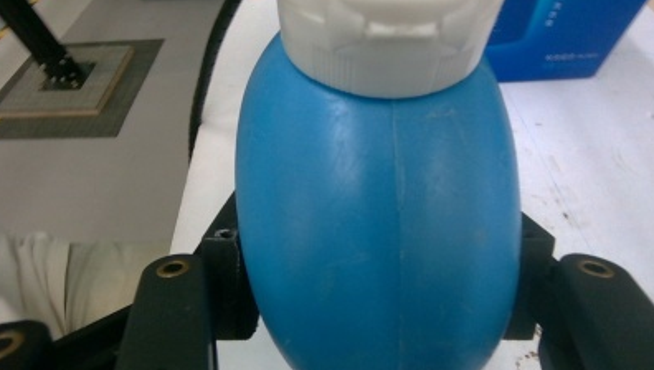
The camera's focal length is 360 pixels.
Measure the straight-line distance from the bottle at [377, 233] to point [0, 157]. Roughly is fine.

1.68m

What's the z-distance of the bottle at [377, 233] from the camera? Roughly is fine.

0.06m

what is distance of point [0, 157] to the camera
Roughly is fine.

1.26m

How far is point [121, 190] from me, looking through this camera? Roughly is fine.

1.14m

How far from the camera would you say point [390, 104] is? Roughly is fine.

0.06m

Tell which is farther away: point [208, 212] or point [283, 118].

point [208, 212]

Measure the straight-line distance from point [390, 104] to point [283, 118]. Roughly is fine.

0.02m

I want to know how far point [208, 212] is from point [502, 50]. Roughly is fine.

0.29m

